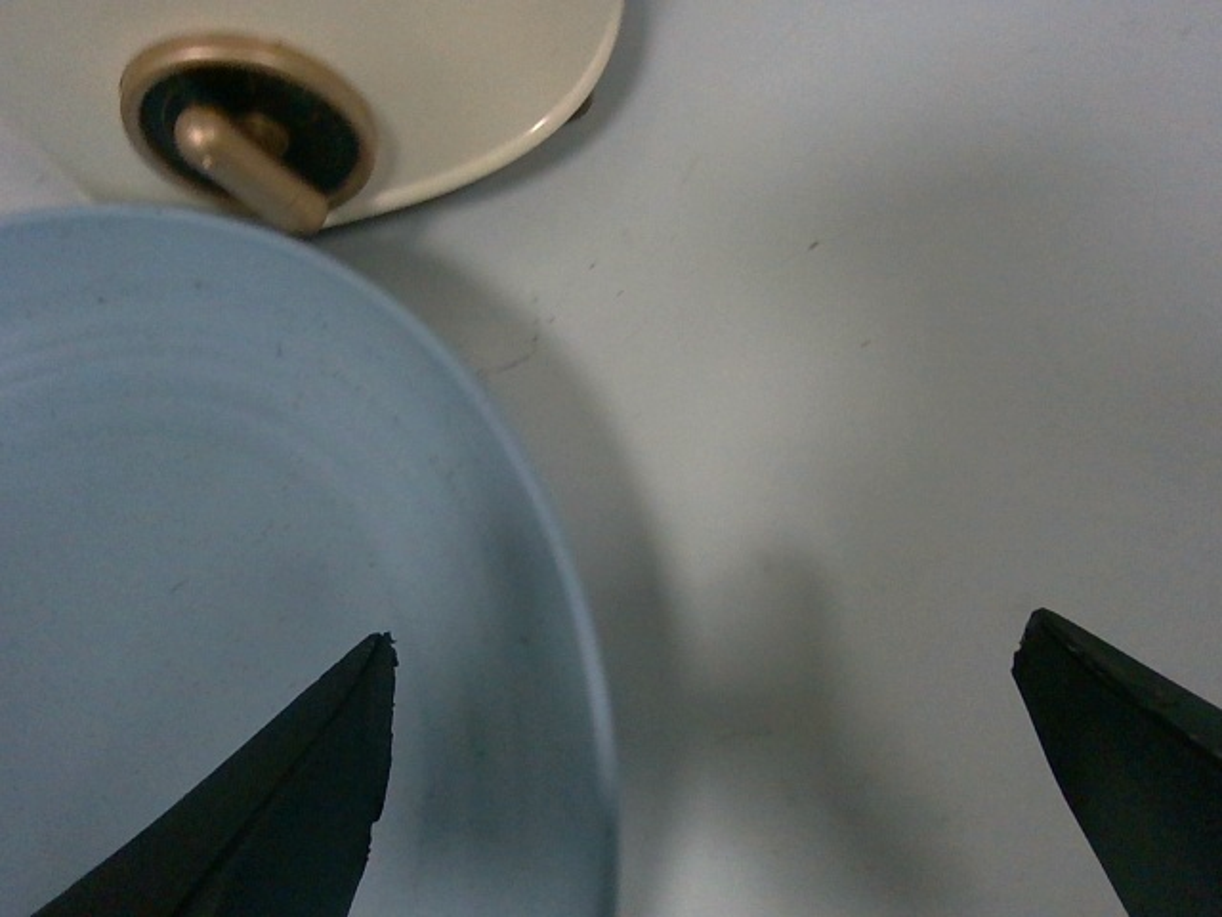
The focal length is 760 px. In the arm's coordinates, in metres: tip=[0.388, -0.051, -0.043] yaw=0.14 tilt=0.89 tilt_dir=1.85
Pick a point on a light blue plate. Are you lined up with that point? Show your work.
Light blue plate: at (256, 476)
Going straight down, the gripper lands at: (688, 665)
Offset right in the image ≈ -0.084 m
Offset up in the image ≈ 0.035 m
Image right, in the arm's axes = (cos(yaw), sin(yaw)) = (cos(0.14), sin(0.14)) = (0.990, 0.140)
Image up, in the arm's axes = (-sin(yaw), cos(yaw)) = (-0.140, 0.990)
Move = offset right * image right + offset up * image up = -0.084 * (0.990, 0.140) + 0.035 * (-0.140, 0.990) = (-0.088, 0.023) m
New position = tip + move = (0.388, -0.051) + (-0.088, 0.023) = (0.300, -0.028) m
Distance to move = sqrt((-0.088)^2 + 0.023^2) = 0.091 m
Lined up (within 0.02 m)? 0.091 >= 0.02, so no
